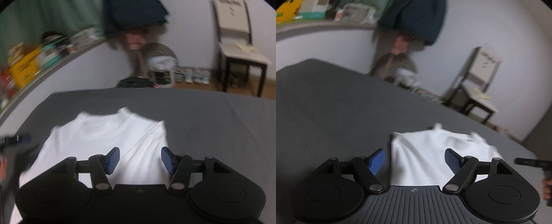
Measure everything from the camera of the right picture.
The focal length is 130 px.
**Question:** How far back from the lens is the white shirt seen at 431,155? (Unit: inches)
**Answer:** Looks like 10.8 in.

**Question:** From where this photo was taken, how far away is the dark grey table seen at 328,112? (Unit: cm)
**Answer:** Roughly 23.9 cm.

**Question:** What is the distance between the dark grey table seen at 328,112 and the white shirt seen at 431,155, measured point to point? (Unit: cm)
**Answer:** Estimated: 24.6 cm.

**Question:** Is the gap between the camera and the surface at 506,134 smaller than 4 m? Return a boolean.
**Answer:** true

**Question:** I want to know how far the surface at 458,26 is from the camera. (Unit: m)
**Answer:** Roughly 1.315 m.

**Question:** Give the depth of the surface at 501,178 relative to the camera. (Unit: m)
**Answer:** Close to 0.059 m.

